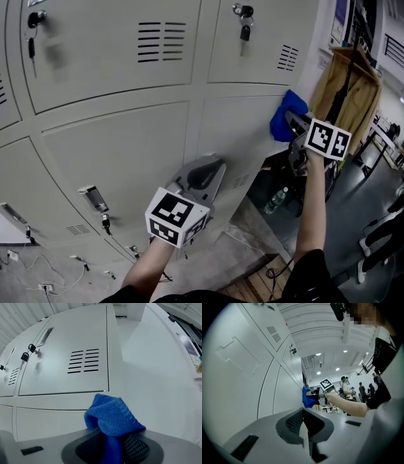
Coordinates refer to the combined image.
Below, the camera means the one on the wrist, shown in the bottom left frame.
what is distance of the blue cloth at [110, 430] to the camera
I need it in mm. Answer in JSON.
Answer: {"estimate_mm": 73}
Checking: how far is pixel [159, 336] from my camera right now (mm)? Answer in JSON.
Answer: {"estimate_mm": 767}
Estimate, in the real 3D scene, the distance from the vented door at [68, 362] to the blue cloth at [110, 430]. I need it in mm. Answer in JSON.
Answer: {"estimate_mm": 158}
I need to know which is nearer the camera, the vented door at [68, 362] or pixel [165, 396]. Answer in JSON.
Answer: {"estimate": "vented door at [68, 362]"}
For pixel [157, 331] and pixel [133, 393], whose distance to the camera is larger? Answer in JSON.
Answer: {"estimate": "pixel [157, 331]"}
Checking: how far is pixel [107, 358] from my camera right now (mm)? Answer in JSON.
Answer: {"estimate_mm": 156}
